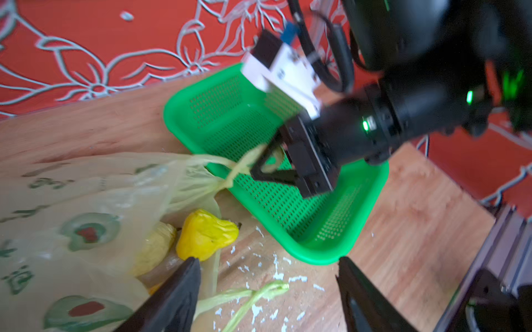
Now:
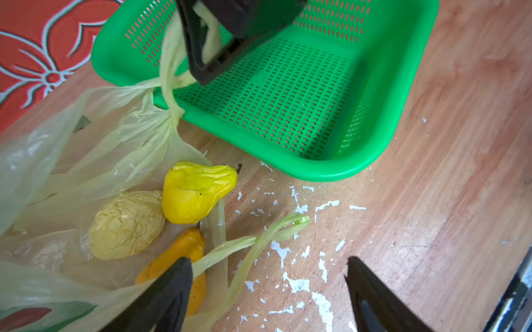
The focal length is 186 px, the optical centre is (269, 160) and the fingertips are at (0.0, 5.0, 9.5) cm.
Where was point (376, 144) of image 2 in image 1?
[343, 247]
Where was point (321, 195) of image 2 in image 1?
[295, 269]
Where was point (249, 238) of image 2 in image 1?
[246, 290]
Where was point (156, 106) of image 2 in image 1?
[207, 169]
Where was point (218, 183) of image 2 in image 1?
[225, 235]
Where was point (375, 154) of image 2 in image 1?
[340, 255]
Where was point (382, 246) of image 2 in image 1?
[330, 324]
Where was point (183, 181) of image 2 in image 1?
[203, 227]
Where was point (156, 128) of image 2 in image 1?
[202, 184]
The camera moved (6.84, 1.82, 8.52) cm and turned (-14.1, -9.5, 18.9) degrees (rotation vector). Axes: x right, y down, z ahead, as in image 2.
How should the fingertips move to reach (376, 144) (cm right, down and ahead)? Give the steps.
Match in image 1: (343, 247)
Lens distortion: small, but non-square pixels can throw off triangulation
Depth ≈ 14.8 cm
Right of the camera = (x - centre x) * depth / focal length = (376 - 269) * 14.8 / 186 = 8.5 cm
Down from the camera = (y - centre y) * depth / focal length = (144 - 160) * 14.8 / 186 = -1.3 cm
Offset = (right, down, depth) - fingertips = (8.5, -1.3, 14.8) - (0.0, 5.0, 9.5) = (8.5, -6.3, 5.3) cm
Between the fingers? no
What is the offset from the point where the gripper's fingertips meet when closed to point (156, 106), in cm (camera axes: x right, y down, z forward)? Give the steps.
Match in image 1: (207, 169)
Lens distortion: small
Without the rotation = (207, 169) rotated by (14.1, 9.5, -18.9) degrees = (238, 138)
Shift in x = 238 - 156 = 82 px
Pixels from centre = 238 - 269 = -31 px
Depth = (focal length * move right - pixels from centre * move ahead) / shift = (186 * 6.84 - (-31) * 8.52) / 82 = (1272.24 - (-264.12)) / 82 = 1536.36 / 82 = 18.7 cm
Right of the camera ≈ -11.3 cm
Down from the camera ≈ -5.1 cm
Offset = (right, down, depth) - fingertips = (-11.3, -5.1, 18.7) - (0.0, 5.0, 9.5) = (-11.3, -10.1, 9.2) cm
Between the fingers? no
